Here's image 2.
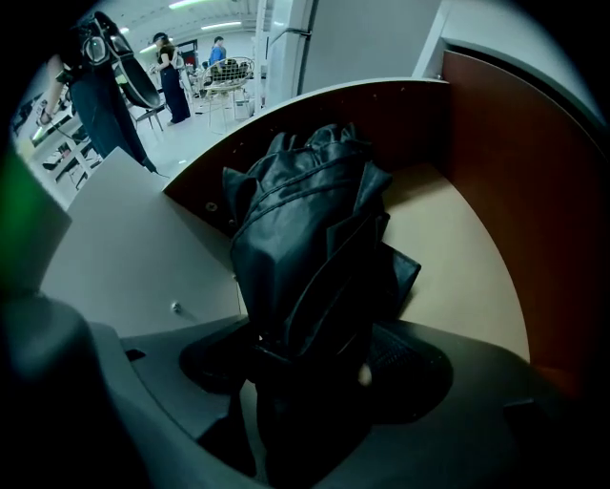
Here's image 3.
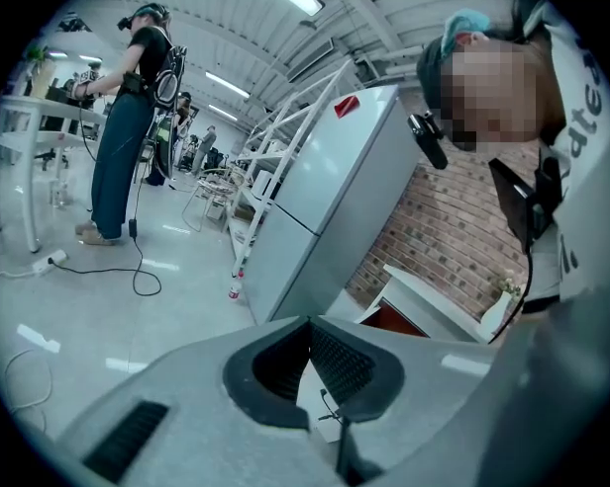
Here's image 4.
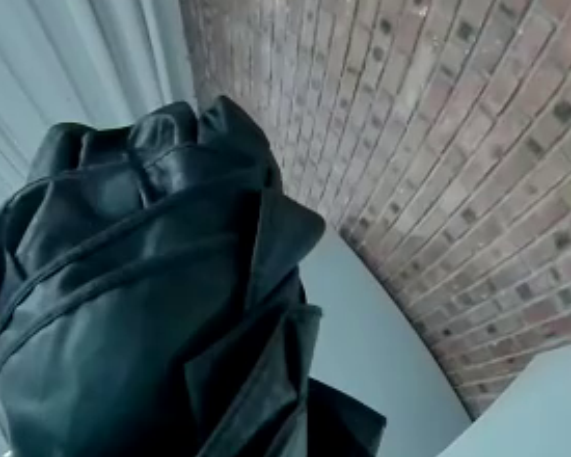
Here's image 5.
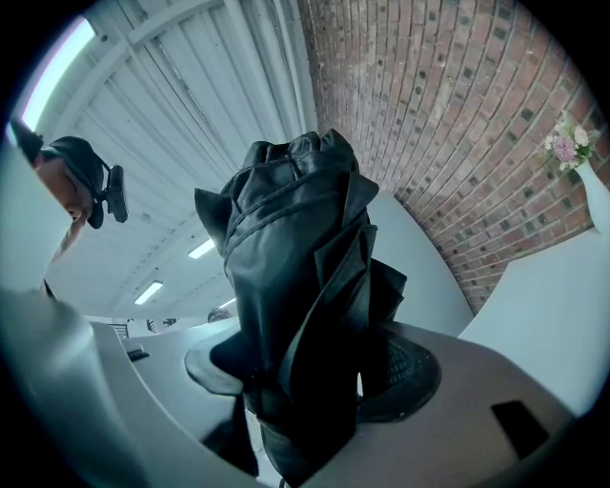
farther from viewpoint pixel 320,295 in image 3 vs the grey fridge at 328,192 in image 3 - pixel 320,295 in image 3
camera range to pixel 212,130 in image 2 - 1.24 m
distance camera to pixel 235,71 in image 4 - 1.38 m
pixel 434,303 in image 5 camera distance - 0.60 m
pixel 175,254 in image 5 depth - 1.92 m
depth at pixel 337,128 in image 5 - 1.03 m
